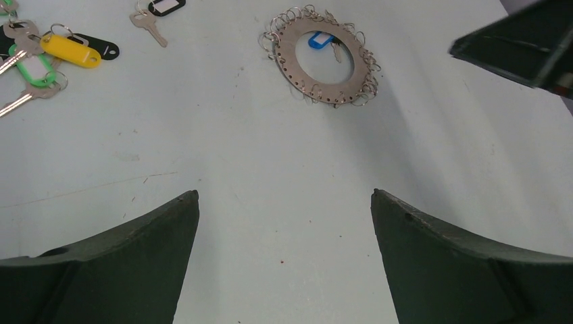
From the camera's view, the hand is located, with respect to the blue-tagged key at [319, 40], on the left.
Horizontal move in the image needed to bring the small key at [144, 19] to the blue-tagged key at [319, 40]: right.
